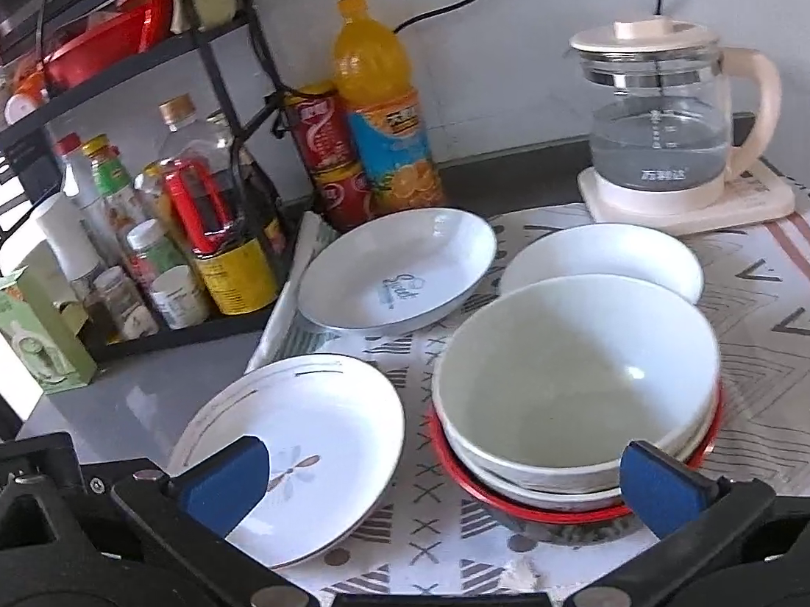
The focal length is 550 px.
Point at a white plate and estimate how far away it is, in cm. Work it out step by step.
Position in the image: (396, 274)
Edge pixels: (299, 308), (495, 239)
Apparent size = √((495 - 299)² + (308 - 239)²) = 208 px
True size ≈ 20.8 cm
Distance = focal length · true size / apparent size = 550 · 20.8 / 208 = 55.0 cm
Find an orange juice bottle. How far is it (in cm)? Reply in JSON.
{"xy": [371, 59], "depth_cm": 53.2}
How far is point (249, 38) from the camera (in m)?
0.573
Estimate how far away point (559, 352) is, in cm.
35.3
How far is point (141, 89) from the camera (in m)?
0.601
